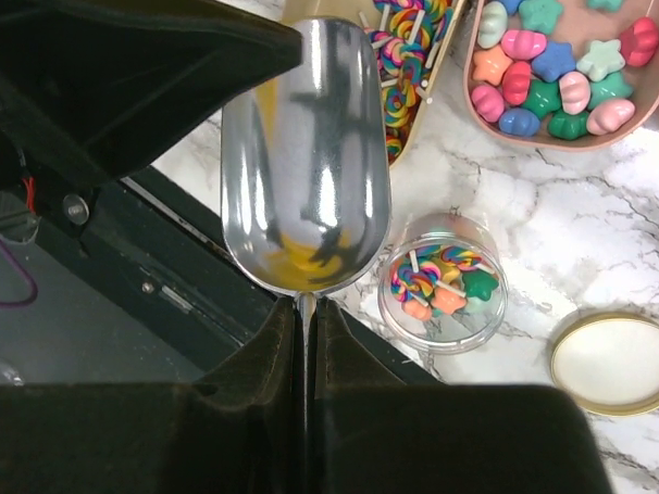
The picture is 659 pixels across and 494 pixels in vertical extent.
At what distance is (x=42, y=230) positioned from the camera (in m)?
0.442

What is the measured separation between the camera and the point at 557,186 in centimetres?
28.7

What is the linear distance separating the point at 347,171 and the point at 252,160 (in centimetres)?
3.1

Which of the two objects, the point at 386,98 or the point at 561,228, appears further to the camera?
the point at 561,228

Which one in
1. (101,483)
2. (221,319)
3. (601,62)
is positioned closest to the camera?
(101,483)

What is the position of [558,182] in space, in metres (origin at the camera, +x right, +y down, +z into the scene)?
(0.154, -0.043, 0.287)

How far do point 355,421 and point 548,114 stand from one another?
0.941 ft

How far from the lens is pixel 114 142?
138 millimetres

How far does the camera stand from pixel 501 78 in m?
0.263

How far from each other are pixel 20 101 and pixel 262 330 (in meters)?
0.079

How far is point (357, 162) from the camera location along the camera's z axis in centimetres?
14.0

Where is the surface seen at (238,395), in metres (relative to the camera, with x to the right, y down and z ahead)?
(-0.015, 0.024, 0.069)

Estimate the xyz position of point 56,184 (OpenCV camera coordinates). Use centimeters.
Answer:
(-26.6, -6.1, 41.1)

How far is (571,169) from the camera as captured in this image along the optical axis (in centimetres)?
28.2

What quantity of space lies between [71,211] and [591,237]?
45.4 cm

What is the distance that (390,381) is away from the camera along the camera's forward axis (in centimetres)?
8.0

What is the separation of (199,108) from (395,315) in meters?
0.259

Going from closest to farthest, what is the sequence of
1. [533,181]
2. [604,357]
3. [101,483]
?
[101,483] → [533,181] → [604,357]

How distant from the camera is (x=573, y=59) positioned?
245 millimetres

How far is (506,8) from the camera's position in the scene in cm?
24.8

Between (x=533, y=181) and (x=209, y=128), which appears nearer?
(x=533, y=181)

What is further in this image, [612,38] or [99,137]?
[612,38]

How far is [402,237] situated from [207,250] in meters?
0.181
